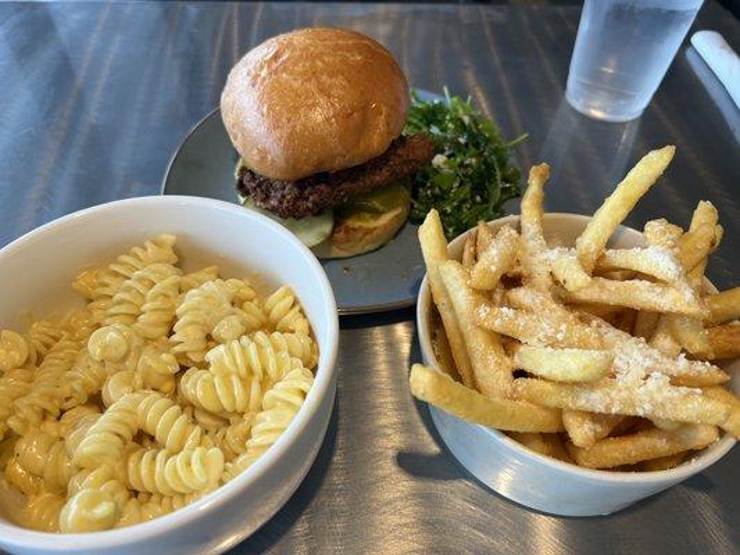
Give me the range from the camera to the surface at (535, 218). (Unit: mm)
354 mm
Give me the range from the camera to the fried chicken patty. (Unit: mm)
452 mm
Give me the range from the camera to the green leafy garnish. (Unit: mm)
492 mm
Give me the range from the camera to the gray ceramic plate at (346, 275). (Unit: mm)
434 mm
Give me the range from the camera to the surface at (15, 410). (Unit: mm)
317 mm
